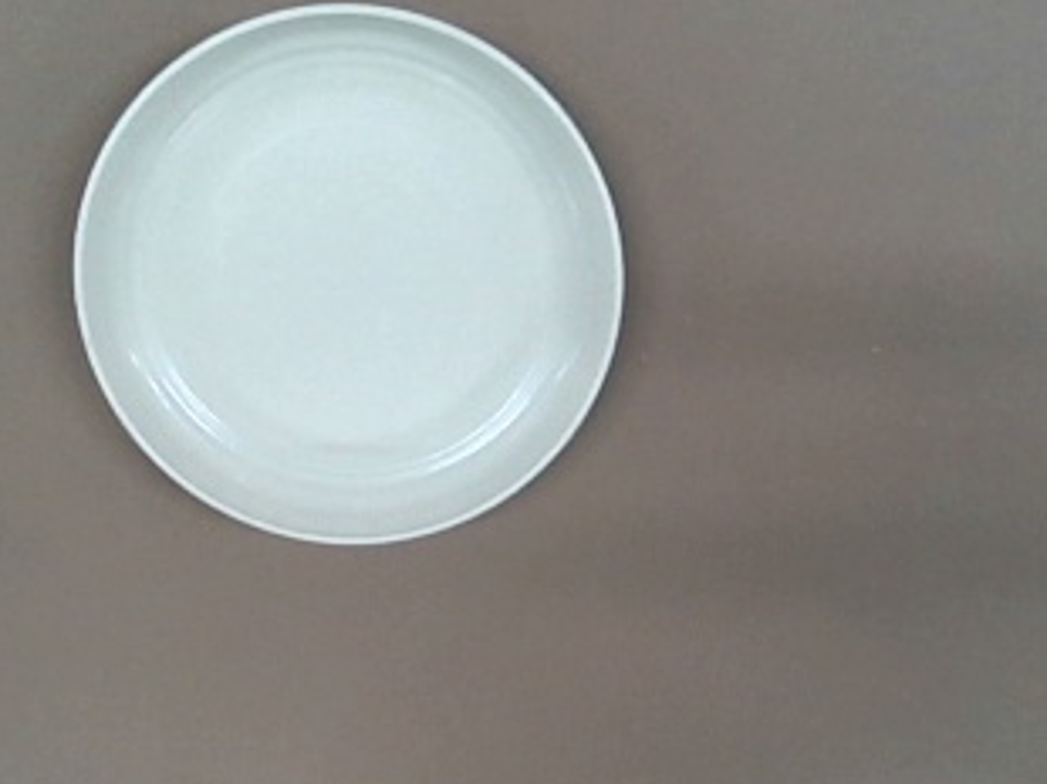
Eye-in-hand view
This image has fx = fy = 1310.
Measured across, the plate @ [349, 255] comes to 196 millimetres.
